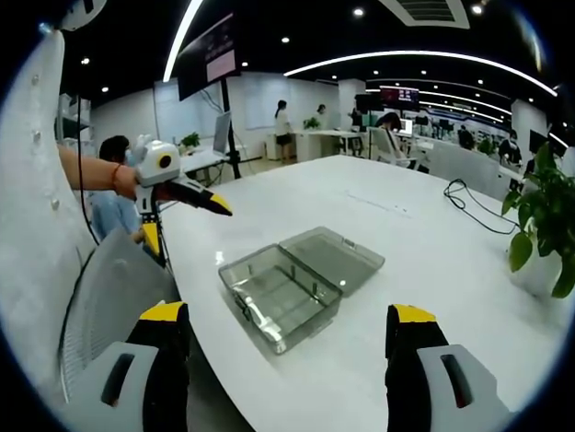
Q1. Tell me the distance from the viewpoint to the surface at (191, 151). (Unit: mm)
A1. From the viewpoint of this photo, the surface at (191, 151) is 2638 millimetres away.

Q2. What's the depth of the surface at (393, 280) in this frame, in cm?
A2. The range from the camera to the surface at (393, 280) is 29.1 centimetres.

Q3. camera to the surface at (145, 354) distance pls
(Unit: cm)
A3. The distance between the lens and the surface at (145, 354) is 6.6 centimetres.

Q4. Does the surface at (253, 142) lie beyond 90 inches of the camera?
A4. Yes.

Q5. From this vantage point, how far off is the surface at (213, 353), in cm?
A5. The surface at (213, 353) lies at roughly 19.9 centimetres from the camera.

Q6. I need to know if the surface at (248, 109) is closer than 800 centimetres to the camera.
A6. Yes.

